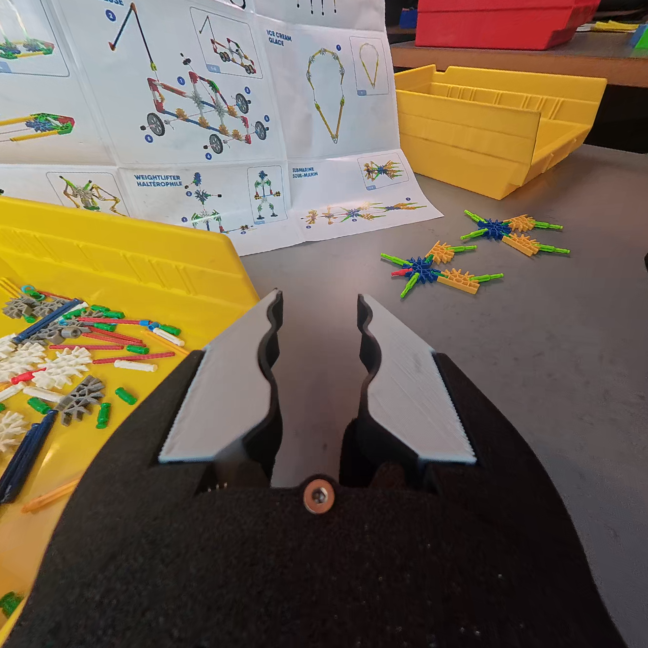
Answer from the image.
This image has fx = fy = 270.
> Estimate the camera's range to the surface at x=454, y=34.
I'd say 56 centimetres.
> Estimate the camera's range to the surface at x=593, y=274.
I'd say 27 centimetres.
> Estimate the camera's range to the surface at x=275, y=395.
I'd say 8 centimetres.
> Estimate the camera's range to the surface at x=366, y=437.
I'd say 7 centimetres.
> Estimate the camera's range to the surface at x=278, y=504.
I'd say 5 centimetres.
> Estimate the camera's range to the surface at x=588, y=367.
I'd say 21 centimetres.
